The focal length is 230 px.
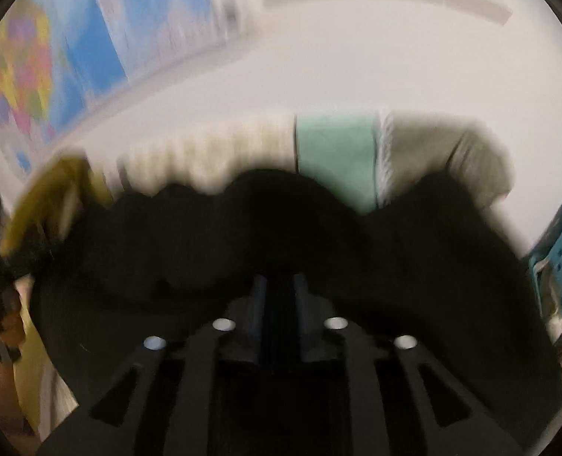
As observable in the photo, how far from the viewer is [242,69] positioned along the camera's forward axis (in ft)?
0.588

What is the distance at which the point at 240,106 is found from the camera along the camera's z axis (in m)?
0.212

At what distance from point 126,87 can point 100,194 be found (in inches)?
8.87

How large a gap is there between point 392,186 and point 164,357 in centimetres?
23.7

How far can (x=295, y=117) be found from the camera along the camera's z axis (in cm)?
21.6

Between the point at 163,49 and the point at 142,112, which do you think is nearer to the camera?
the point at 163,49

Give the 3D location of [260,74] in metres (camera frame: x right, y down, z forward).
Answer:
(-0.019, -0.146, 0.181)

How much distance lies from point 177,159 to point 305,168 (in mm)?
161

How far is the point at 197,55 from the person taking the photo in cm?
16.6

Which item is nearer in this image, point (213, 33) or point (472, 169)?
point (213, 33)

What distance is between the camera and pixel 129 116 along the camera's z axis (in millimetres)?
225

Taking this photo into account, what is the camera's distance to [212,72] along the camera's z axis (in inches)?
7.17

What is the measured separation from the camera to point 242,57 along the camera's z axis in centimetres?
16.9

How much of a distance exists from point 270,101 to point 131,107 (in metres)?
0.181

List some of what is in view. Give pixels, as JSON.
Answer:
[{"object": "black garment", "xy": [203, 251]}]

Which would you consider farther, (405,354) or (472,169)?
(472,169)

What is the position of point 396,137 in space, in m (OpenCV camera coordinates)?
(0.117, -0.091, 0.198)

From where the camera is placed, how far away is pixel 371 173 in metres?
0.218
